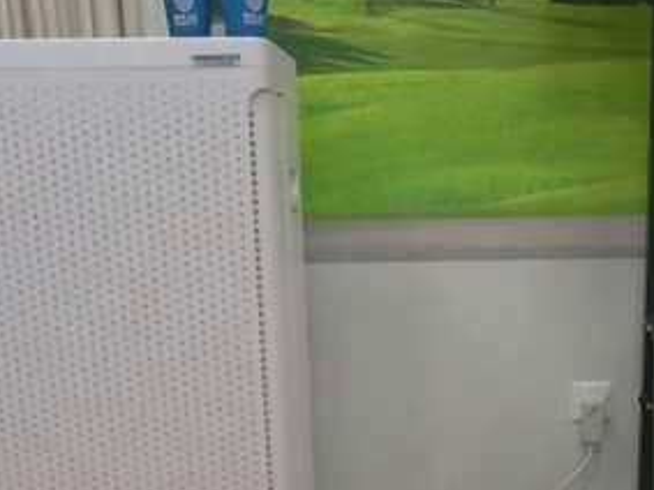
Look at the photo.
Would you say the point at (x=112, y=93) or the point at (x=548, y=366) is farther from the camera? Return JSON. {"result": "point at (x=548, y=366)"}
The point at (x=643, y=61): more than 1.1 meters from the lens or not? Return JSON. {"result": true}
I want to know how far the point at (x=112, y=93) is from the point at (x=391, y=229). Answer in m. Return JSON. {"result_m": 0.66}
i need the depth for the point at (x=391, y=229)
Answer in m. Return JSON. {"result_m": 1.87}
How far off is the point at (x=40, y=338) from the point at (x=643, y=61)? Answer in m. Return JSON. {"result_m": 1.21}
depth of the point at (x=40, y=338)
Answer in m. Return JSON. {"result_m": 1.46}
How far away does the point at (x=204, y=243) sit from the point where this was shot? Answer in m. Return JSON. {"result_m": 1.41}
